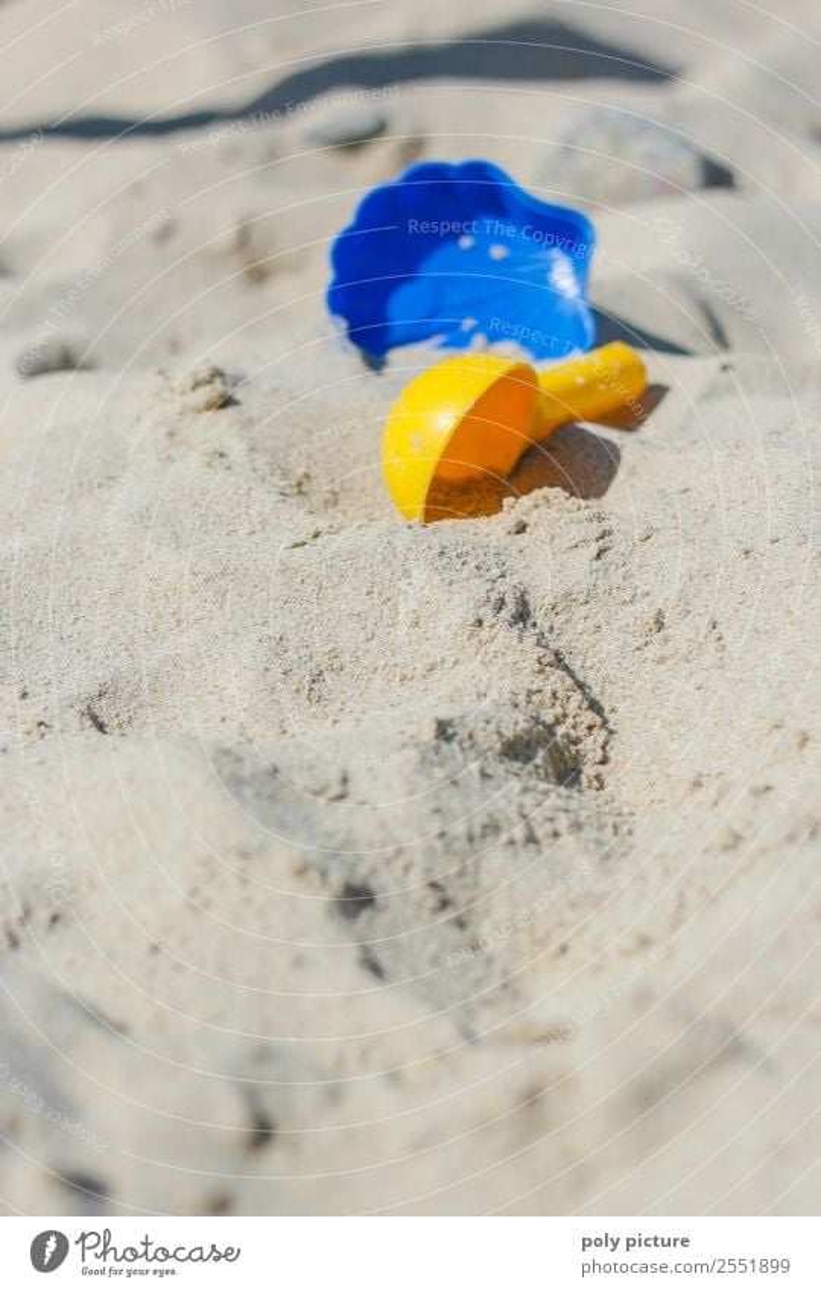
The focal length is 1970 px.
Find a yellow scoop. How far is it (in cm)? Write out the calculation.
Position in the image: (494, 414)
Endpoints: (382, 456), (640, 359)
Size in the image = sqrt((640 - 382)^2 + (456 - 359)^2) = 276 px
Physical size: about 9.8 cm
Distance = focal length * physical size / size in the image = 1970 * 9.8 / 276 = 69.9 cm
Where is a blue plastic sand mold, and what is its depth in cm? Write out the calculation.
Position in the image: (464, 265)
Endpoints: (333, 256), (586, 274)
Size in the image = sqrt((586 - 333)^2 + (274 - 256)^2) = 254 px
Physical size: about 10.3 cm
Distance = focal length * physical size / size in the image = 1970 * 10.3 / 254 = 79.9 cm
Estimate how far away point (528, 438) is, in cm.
72.0
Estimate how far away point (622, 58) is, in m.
0.980
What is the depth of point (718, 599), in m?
0.636
